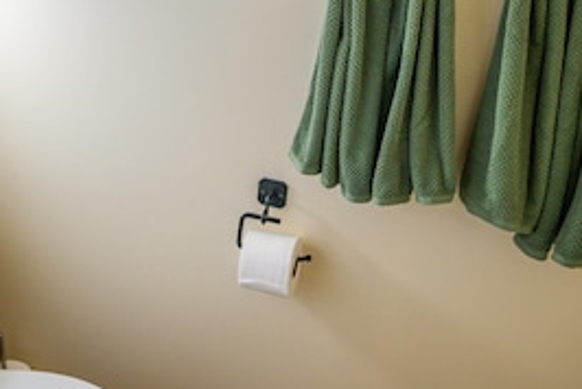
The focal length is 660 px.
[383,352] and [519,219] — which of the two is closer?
[519,219]

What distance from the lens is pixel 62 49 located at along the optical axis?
1.52 m

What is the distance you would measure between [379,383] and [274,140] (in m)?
0.63

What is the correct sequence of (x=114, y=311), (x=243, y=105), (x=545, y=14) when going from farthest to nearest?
(x=114, y=311) > (x=243, y=105) > (x=545, y=14)

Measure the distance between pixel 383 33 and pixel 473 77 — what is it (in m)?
0.21

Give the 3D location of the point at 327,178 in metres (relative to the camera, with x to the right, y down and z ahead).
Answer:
(0.07, -0.04, 1.34)

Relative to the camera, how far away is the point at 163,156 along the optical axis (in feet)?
5.16

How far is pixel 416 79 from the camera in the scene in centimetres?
122

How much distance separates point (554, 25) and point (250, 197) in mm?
745

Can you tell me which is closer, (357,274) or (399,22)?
(399,22)

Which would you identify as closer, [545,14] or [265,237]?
[545,14]

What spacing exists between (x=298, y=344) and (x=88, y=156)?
2.27ft

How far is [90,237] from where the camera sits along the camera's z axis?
1729mm

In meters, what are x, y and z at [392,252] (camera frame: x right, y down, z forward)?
(0.22, 0.12, 1.51)

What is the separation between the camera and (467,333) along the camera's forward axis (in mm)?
1538

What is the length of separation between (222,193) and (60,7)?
1.91ft

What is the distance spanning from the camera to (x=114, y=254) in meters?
1.73

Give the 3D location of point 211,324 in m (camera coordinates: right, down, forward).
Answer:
(-0.21, 0.32, 1.73)

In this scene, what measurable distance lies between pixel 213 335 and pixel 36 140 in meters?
0.67

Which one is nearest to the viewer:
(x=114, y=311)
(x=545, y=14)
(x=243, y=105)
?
(x=545, y=14)

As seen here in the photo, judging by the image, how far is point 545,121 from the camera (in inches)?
47.5

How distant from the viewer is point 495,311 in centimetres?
150

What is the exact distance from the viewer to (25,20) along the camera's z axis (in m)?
1.52
